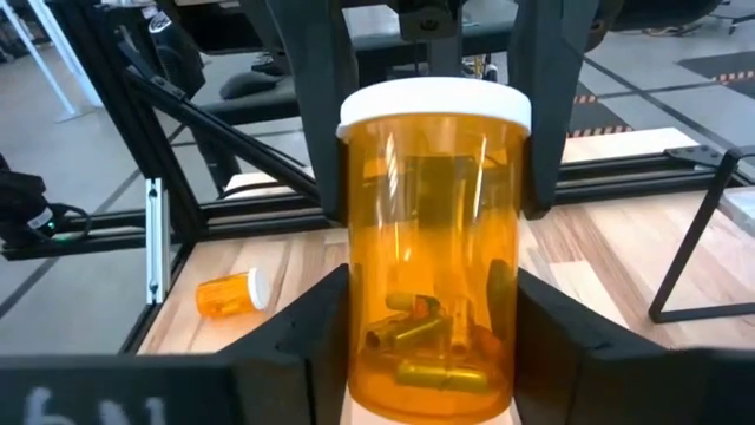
In the real scene, the cap at x=426, y=95 and the small bottle at x=231, y=295 are separated by 39 cm, point to point.
Of the cap at x=426, y=95 and the small bottle, the shallower in depth is the cap.
The real-world width of the small bottle is close to 4 cm.
